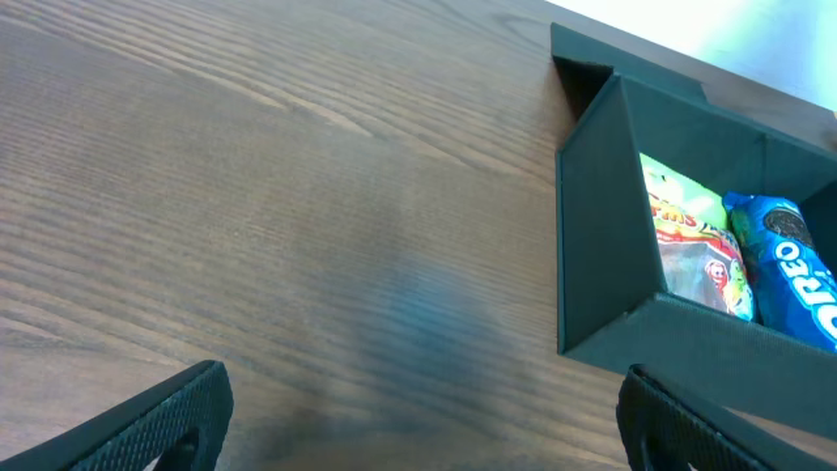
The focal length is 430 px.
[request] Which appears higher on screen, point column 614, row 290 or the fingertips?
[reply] point column 614, row 290
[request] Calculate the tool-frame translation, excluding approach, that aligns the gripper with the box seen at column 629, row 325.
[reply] right: 99 mm / down: 54 mm
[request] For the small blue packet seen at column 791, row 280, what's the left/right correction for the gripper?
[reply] right: 243 mm
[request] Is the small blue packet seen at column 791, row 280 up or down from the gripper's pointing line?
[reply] down
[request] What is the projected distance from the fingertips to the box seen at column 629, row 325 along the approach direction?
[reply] 92 mm
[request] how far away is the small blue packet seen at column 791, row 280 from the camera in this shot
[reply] 275 mm
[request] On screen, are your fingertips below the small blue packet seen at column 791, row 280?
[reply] yes
